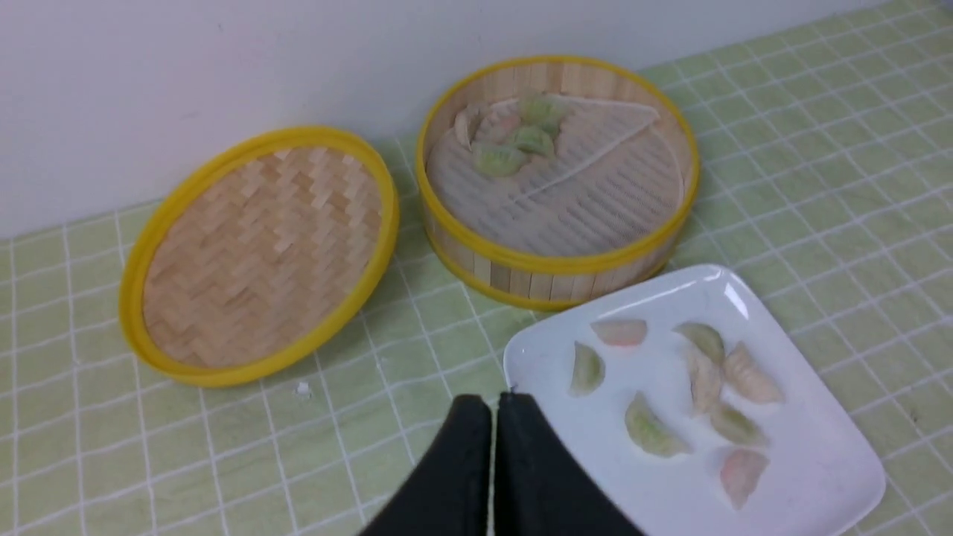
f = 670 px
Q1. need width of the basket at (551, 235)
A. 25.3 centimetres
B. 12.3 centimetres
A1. A

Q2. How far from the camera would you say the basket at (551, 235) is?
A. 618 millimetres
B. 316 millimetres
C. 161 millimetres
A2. A

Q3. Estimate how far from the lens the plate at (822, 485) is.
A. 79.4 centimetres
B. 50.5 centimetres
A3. B

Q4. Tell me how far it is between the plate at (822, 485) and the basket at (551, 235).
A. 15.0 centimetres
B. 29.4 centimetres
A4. B

